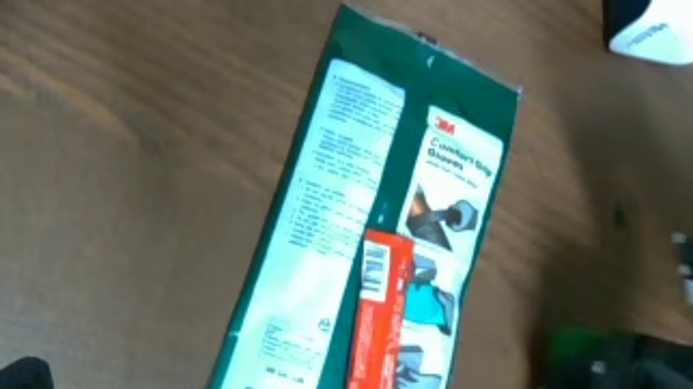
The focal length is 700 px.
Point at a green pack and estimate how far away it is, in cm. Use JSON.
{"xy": [407, 119], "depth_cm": 43.4}
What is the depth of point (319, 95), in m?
0.421
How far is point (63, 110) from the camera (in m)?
0.374
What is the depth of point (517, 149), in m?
0.475
